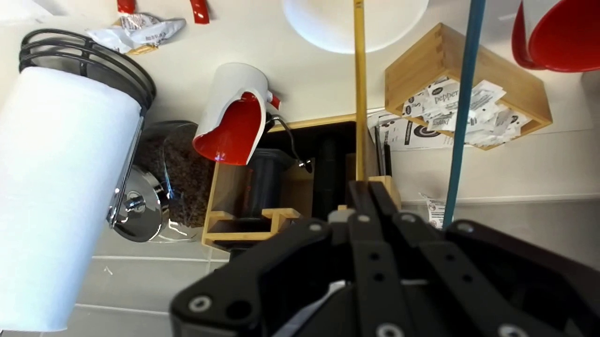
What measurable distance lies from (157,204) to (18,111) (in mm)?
204

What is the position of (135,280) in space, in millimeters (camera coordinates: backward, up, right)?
(-740, -240, -359)

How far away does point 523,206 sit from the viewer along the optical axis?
20.84 inches

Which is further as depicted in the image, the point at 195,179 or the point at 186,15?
the point at 195,179

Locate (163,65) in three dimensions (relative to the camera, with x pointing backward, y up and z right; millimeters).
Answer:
(-459, 139, -185)

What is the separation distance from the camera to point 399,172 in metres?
0.601

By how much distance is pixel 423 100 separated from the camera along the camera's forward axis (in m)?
0.382

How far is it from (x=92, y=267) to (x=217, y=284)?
0.870 meters

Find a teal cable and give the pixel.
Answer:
(465, 94)

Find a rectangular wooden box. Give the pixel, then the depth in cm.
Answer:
(417, 66), 37.7 cm

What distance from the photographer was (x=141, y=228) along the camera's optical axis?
1.800 ft

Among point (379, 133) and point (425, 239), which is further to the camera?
point (379, 133)

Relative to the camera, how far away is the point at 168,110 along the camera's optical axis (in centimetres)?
56.4

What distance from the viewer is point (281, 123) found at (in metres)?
0.559

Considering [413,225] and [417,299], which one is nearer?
[417,299]

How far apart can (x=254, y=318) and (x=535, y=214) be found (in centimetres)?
56.7

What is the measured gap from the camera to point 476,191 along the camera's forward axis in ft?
1.807

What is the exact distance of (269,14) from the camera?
36.5cm

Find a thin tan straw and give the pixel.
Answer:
(359,70)

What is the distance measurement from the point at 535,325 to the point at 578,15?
0.278 m
